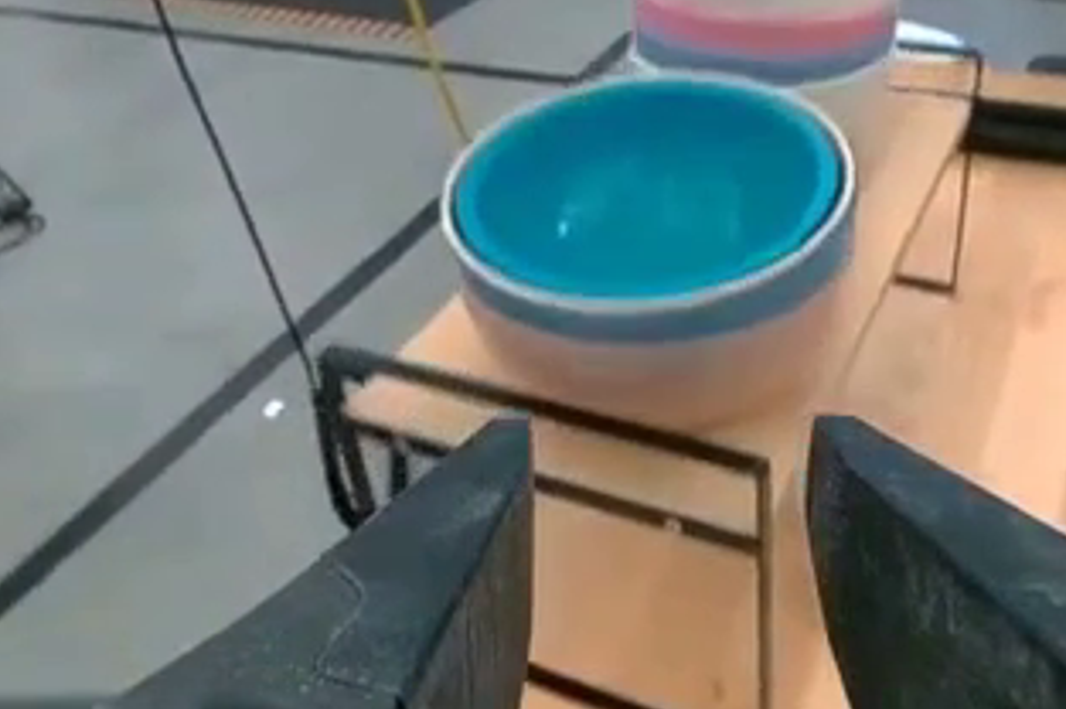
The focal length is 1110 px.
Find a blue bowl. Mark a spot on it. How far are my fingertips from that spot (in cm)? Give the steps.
Where the fingertips would meet: pixel (694, 471), depth ≈ 11.0 cm
Blue bowl: pixel (655, 185), depth ≈ 49.2 cm
Forward = object depth − fingertip depth = 49.2 − 11.0 = 38.2 cm
Right of the fingertips ≈ 1.8 cm
Down from the fingertips ≈ -6.0 cm
Distance = √(forward² + right² + down²) = √(38.2² + 1.8² + (-6.0)²) = 38.7 cm
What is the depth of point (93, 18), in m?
3.918
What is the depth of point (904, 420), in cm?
67.6
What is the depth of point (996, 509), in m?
0.082
